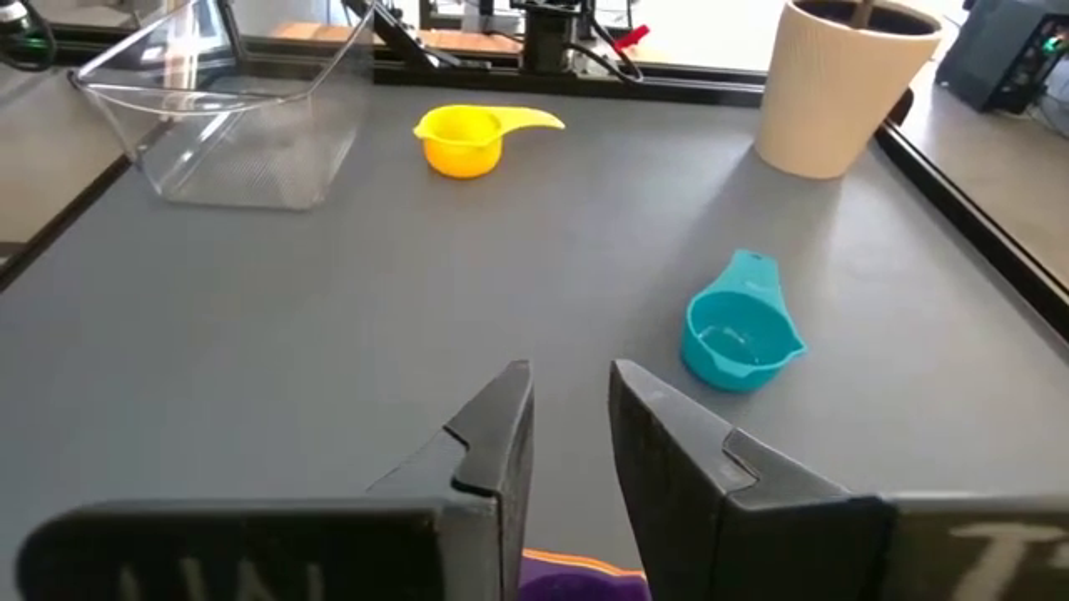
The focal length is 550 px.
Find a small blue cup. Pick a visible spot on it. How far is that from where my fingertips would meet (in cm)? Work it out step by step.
Where the fingertips would meet: at (585, 397), depth: about 10.9 cm
Small blue cup: at (740, 334), depth: about 34.8 cm
Ahead = object depth - fingertip depth = 34.8 - 10.9 = 23.9 cm
Right of the fingertips: about 12.2 cm
Down from the fingertips: about 0.1 cm
Total distance = sqrt(ahead^2 + right^2 + down^2) = sqrt(23.9^2 + 12.2^2 + 0.1^2) = 26.8 cm
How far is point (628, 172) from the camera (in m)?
0.51
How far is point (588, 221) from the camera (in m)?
0.45
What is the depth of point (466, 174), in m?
0.48
